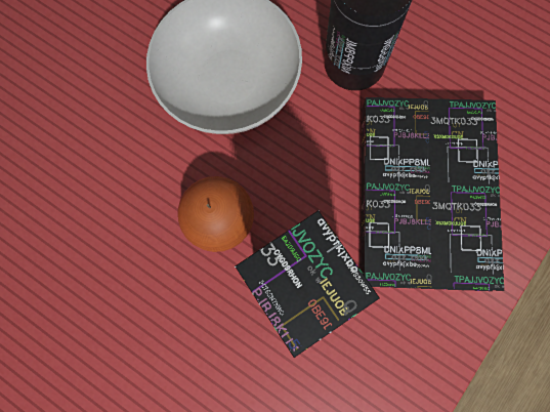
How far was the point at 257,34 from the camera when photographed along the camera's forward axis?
0.565 meters

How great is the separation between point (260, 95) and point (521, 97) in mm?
314

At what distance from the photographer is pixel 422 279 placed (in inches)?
18.90

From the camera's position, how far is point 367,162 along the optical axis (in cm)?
50.8

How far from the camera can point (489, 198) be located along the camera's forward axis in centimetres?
49.4

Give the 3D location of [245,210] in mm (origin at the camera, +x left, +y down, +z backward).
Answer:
(31, 5, -473)

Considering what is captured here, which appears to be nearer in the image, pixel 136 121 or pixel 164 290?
pixel 164 290

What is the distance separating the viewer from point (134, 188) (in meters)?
0.546

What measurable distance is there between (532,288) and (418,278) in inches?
31.65

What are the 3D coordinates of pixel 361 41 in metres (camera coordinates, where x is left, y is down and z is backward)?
(-0.085, -0.162, -0.452)

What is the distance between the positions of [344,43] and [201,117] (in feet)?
0.610

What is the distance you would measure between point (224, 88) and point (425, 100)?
0.237 meters

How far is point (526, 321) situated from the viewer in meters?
1.097

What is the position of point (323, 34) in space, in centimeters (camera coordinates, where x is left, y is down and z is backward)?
(-6.0, -21.4, -57.4)

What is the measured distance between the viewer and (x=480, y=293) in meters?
0.504

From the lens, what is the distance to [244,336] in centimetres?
50.6

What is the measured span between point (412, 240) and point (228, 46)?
32.2cm

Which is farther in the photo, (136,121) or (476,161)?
(136,121)

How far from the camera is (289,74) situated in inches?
21.28

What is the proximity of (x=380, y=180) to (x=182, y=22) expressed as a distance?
302 millimetres
